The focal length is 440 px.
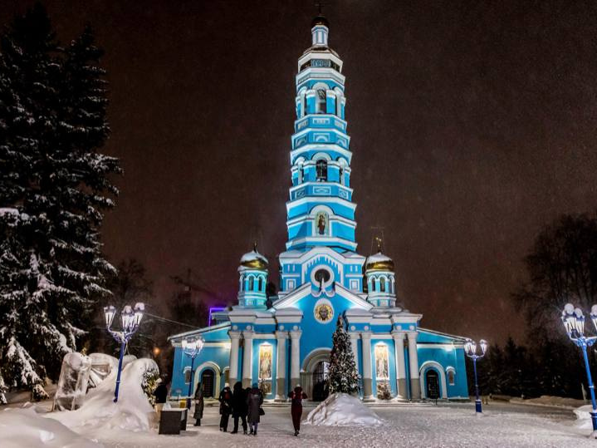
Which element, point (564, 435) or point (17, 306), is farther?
point (17, 306)

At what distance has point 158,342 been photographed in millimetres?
42451

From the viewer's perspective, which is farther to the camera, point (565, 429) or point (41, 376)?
point (41, 376)

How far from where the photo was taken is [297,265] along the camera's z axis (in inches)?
1199

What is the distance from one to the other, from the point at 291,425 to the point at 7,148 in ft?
41.3

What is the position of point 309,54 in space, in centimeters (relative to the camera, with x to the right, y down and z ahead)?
(92, -1411, 3693)

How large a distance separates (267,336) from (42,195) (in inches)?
639

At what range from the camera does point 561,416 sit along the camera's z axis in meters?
16.2

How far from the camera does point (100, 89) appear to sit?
17.0m

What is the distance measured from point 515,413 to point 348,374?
273 inches

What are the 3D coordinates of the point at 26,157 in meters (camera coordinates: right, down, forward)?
(-8.87, -2.16, 14.69)

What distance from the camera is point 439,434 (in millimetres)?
11014

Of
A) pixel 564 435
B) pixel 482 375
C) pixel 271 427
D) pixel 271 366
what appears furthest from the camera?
pixel 482 375

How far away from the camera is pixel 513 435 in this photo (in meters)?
10.4

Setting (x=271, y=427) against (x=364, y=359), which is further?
(x=364, y=359)

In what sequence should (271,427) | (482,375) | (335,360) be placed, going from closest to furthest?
(271,427) < (335,360) < (482,375)

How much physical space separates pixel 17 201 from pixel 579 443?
1704 cm

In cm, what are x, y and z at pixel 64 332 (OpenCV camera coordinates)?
(-773, 357, 1487)

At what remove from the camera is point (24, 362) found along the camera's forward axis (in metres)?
13.1

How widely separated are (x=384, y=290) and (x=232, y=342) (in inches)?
454

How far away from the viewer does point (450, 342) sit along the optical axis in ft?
97.7

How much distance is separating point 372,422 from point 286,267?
1779 centimetres

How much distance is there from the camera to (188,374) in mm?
28439
